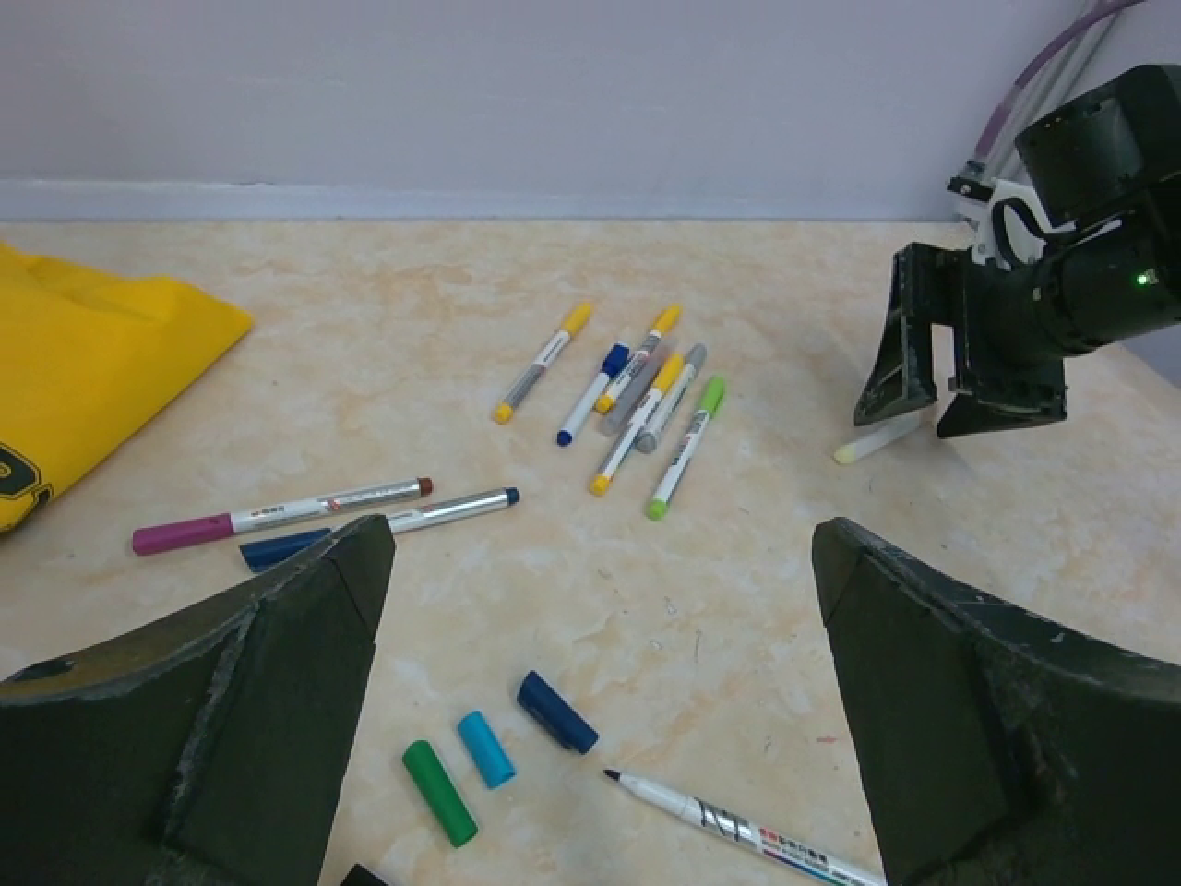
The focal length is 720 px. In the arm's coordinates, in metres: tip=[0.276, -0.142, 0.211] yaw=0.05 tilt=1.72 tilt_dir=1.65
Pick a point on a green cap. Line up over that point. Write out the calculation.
Green cap: at (419, 761)
Spot straight below the gripper: (509, 866)
Offset right in the picture ≈ -0.041 m
Offset up in the picture ≈ 0.030 m
Picture right, in the arm's axes = (cos(yaw), sin(yaw)) = (cos(0.05), sin(0.05)) = (0.999, 0.050)
Picture up, in the arm's axes = (-sin(yaw), cos(yaw)) = (-0.050, 0.999)
Move = offset right × picture right + offset up × picture up = -0.041 × (0.999, 0.050) + 0.030 × (-0.050, 0.999) = (-0.042, 0.028) m
New position = tip + move = (0.276, -0.142) + (-0.042, 0.028) = (0.234, -0.114) m
Length of the move = √((-0.042)² + 0.028²) = 0.050 m
Lined up to begin with (within 0.02 m)? 0.050 ≥ 0.02, so no
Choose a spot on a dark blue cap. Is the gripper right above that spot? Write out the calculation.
Dark blue cap: at (539, 700)
Spot straight below the gripper: (509, 866)
Offset right in the picture ≈ 0.005 m
Offset up in the picture ≈ 0.064 m
Picture right, in the arm's axes = (cos(yaw), sin(yaw)) = (cos(0.05), sin(0.05)) = (0.999, 0.050)
Picture up, in the arm's axes = (-sin(yaw), cos(yaw)) = (-0.050, 0.999)
Move = offset right × picture right + offset up × picture up = 0.005 × (0.999, 0.050) + 0.064 × (-0.050, 0.999) = (0.002, 0.064) m
New position = tip + move = (0.276, -0.142) + (0.002, 0.064) = (0.278, -0.078) m
Length of the move = √(0.002² + 0.064²) = 0.064 m
Lined up (within 0.02 m)? 0.064 ≥ 0.02, so no
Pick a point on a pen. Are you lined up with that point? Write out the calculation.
Pen: at (150, 539)
Spot straight below the gripper: (509, 866)
Offset right in the picture ≈ -0.181 m
Offset up in the picture ≈ 0.118 m
Picture right, in the arm's axes = (cos(yaw), sin(yaw)) = (cos(0.05), sin(0.05)) = (0.999, 0.050)
Picture up, in the arm's axes = (-sin(yaw), cos(yaw)) = (-0.050, 0.999)
Move = offset right × picture right + offset up × picture up = -0.181 × (0.999, 0.050) + 0.118 × (-0.050, 0.999) = (-0.187, 0.109) m
New position = tip + move = (0.276, -0.142) + (-0.187, 0.109) = (0.089, -0.033) m
Length of the move = √((-0.187)² + 0.109²) = 0.216 m
Lined up (within 0.02 m)? 0.216 ≥ 0.02, so no
